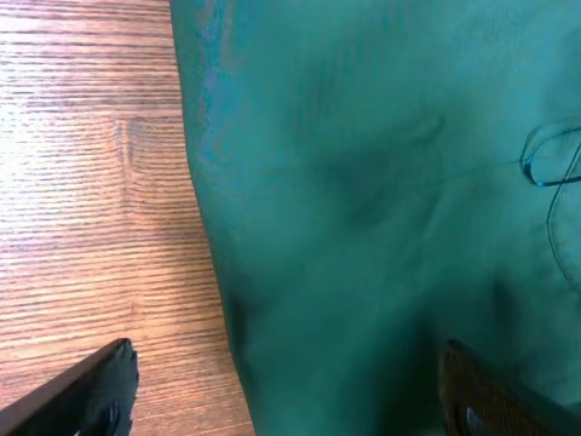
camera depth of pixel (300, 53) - 0.158 m
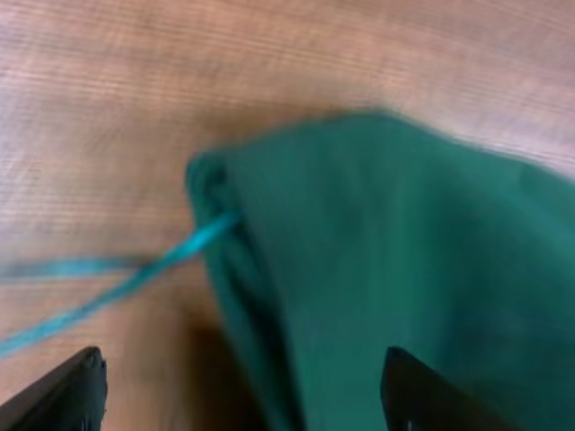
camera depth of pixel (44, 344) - 0.130 m
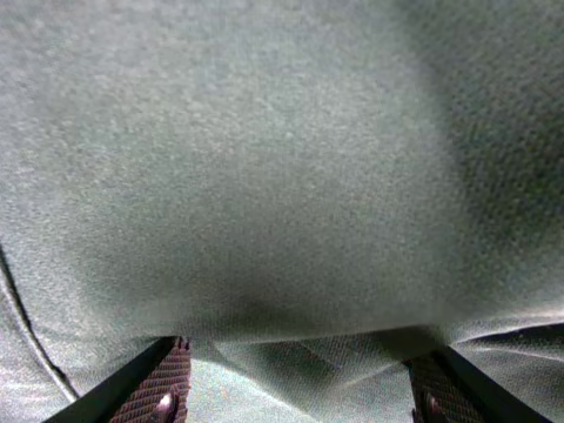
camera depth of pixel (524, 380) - 0.106 m
